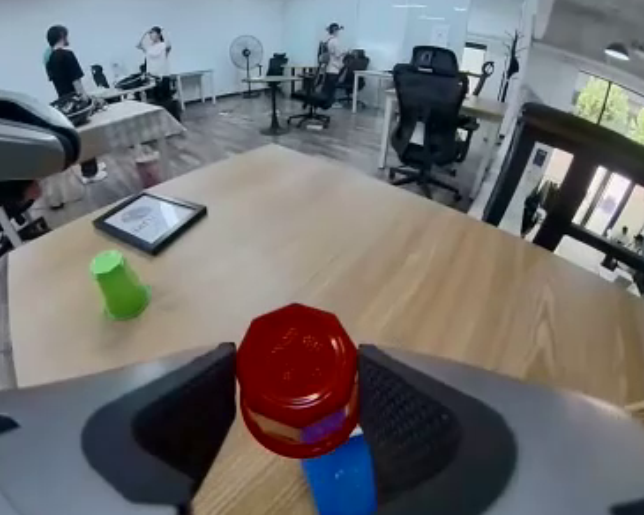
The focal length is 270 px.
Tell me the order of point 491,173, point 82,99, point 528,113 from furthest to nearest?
point 491,173
point 82,99
point 528,113

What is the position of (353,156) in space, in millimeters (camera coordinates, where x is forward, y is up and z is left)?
(2919, 1159, -380)

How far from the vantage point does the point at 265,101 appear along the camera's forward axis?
196.74 inches

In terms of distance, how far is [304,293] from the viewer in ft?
1.288

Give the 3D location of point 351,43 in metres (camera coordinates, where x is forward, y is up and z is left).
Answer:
(4.407, 4.327, -0.699)

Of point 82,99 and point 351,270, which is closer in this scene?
point 351,270

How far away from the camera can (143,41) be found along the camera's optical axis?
3127 millimetres

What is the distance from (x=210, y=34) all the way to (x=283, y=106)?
2398mm

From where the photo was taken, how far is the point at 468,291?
0.411 m

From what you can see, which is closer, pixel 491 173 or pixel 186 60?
pixel 491 173

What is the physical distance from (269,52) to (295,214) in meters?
6.896

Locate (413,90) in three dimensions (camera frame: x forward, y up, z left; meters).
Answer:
(1.545, 1.098, -0.640)

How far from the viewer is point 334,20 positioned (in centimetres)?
429.4

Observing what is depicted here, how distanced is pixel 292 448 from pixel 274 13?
7.522 m

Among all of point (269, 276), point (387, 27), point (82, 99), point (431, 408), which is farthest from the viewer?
point (387, 27)

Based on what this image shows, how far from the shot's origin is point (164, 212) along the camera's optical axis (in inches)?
19.62

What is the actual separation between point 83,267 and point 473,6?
5.777 meters

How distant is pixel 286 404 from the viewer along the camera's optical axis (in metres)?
0.093

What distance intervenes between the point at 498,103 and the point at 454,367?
311.1 cm

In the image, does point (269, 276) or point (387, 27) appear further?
point (387, 27)

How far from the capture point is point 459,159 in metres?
1.870

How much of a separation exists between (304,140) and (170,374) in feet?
11.641

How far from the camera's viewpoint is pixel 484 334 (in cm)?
35.4
